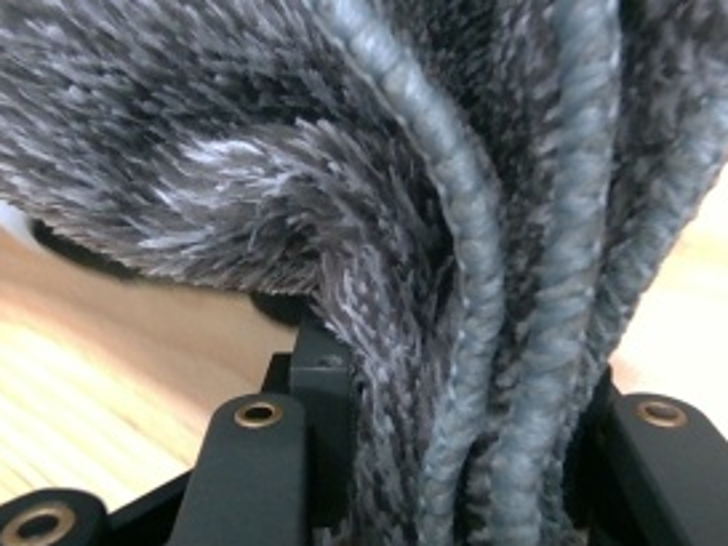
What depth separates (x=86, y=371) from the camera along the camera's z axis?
189mm

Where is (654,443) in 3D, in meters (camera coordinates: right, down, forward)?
(0.033, 0.020, 0.065)

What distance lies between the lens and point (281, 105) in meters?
0.074

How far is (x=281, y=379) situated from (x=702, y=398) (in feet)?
0.355

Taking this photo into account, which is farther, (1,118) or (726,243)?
(726,243)

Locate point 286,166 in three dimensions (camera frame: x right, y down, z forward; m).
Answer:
(-0.010, -0.014, 0.077)

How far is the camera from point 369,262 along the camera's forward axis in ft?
0.257

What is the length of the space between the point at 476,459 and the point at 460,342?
0.048 ft

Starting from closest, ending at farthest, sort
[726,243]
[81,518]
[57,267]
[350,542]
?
1. [81,518]
2. [350,542]
3. [726,243]
4. [57,267]

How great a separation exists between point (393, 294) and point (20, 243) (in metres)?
0.202

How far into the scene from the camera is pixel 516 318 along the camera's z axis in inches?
2.52

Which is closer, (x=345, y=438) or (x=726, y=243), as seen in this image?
(x=345, y=438)

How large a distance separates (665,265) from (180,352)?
0.476ft

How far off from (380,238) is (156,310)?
137 millimetres

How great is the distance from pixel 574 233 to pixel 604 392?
0.026 meters

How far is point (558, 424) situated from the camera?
0.064 metres

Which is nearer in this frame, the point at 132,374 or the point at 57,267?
the point at 132,374

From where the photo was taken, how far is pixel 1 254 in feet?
0.738

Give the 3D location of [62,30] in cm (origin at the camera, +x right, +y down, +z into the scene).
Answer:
(-3.7, -3.0, 7.2)

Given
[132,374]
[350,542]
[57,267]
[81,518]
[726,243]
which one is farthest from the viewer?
[57,267]

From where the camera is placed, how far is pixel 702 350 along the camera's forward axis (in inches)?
5.63

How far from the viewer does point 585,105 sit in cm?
5.6

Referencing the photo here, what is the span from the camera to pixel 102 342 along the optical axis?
19.3 centimetres
